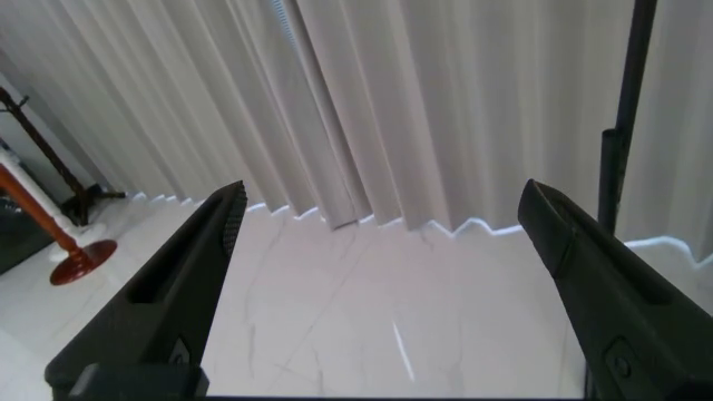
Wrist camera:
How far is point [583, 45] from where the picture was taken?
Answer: Depth: 964 millimetres.
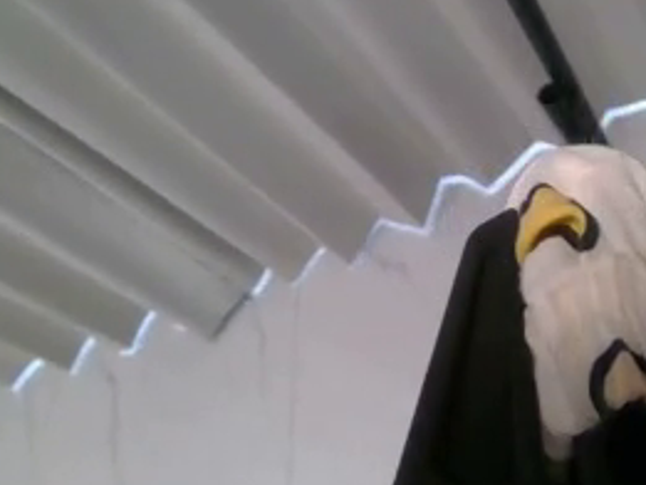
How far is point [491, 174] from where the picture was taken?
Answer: Depth: 1634 millimetres.
